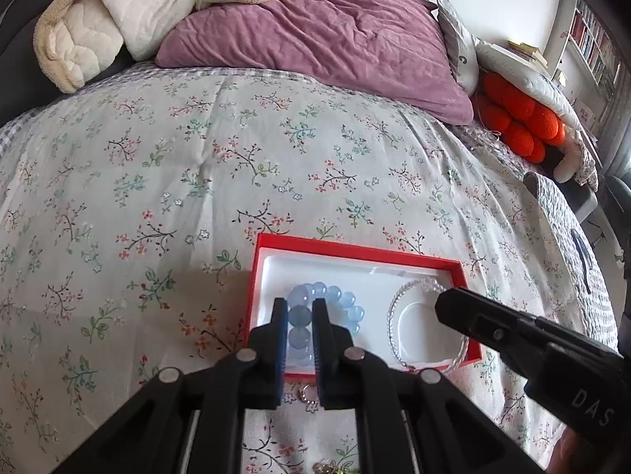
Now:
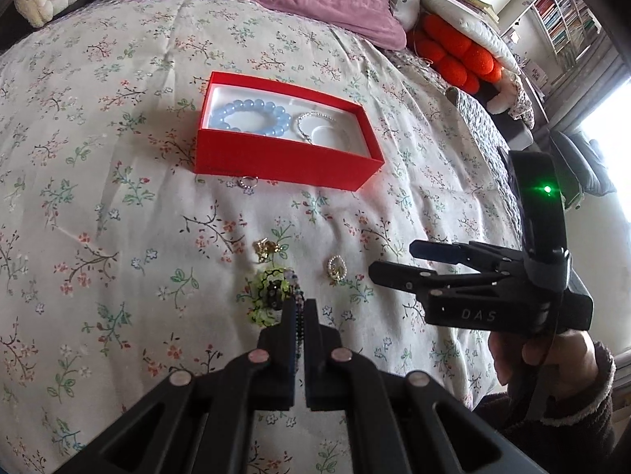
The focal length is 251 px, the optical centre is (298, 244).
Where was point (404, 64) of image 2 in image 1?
[476, 144]
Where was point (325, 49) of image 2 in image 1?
[401, 147]
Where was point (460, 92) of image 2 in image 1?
[538, 178]
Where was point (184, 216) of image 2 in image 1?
hidden
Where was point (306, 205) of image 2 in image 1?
hidden
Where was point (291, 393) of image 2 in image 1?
on the gripper
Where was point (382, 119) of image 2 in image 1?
[469, 245]
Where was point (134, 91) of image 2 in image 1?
[160, 232]
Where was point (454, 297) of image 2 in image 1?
moved
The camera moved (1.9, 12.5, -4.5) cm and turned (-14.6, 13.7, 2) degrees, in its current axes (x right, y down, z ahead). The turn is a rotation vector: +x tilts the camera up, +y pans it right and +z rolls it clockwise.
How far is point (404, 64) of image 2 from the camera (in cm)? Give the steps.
In image 1: (476, 144)
Lens distortion: too large to triangulate
Depth ≈ 53.8 cm
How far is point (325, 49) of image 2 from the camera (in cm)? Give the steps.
In image 1: (401, 147)
Lens distortion: too large to triangulate
Depth ≈ 35.8 cm
